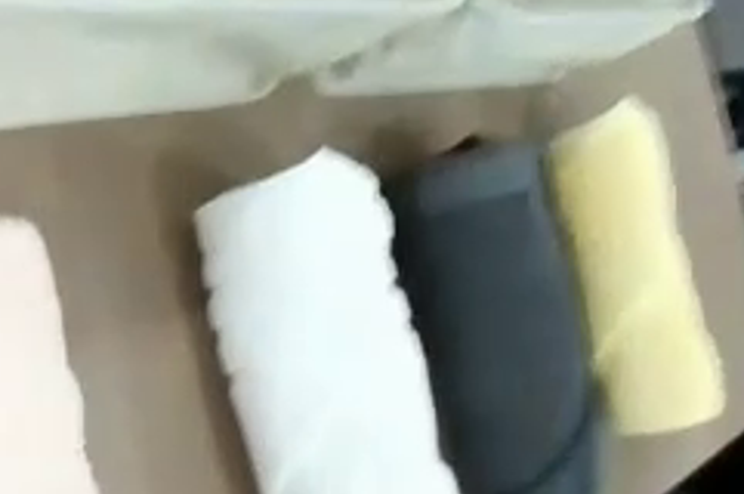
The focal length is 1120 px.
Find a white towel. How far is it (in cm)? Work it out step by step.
Position in the image: (307, 307)
Edge pixels: (238, 419), (424, 373)
Size in pixels = sqrt((424 - 238)**2 + (419 - 373)**2) = 192 px
True size ~ 8.4 cm
Depth = focal length * true size / size in pixels = 1120 * 8.4 / 192 = 49.0 cm
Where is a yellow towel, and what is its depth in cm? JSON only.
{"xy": [659, 359], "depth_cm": 68.7}
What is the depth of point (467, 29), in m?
0.53
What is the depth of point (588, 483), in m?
0.58
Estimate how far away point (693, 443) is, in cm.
82.0
